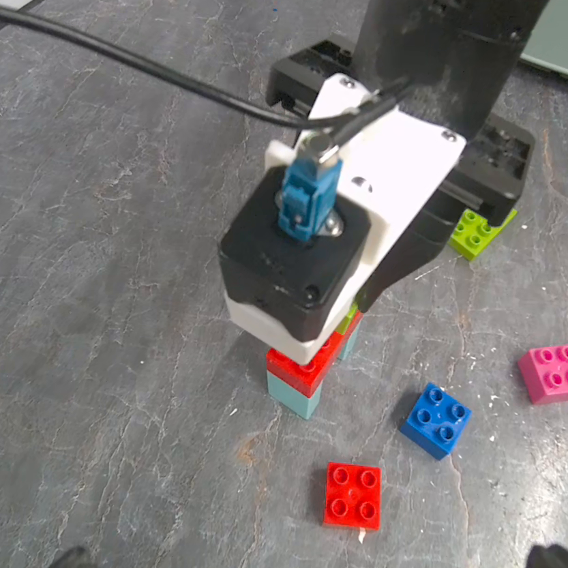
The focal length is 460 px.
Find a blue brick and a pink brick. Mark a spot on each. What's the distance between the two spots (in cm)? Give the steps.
Blue brick: pixel (436, 423), depth ≈ 28.7 cm
Pink brick: pixel (555, 377), depth ≈ 30.7 cm
Offset across the image ≈ 8.8 cm
Depth offset = 30.7 − 28.7 = 2.0 cm
Straight-line distance = √(offset across the image² + depth offset²) = √(8.8² + 2.0²) = 9.0 cm
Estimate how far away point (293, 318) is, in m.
0.119
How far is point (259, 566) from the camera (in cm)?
26.1
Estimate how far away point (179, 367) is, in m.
0.313
